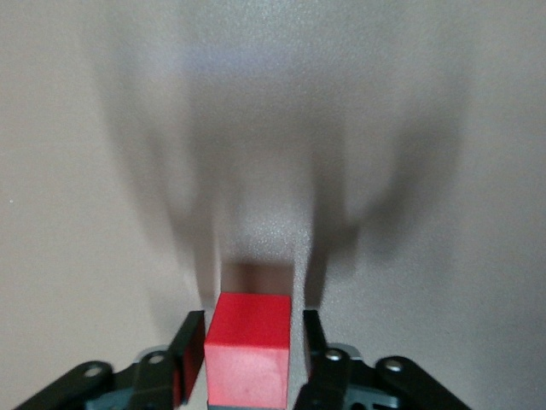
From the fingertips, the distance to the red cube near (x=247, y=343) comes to 1.5 inches.
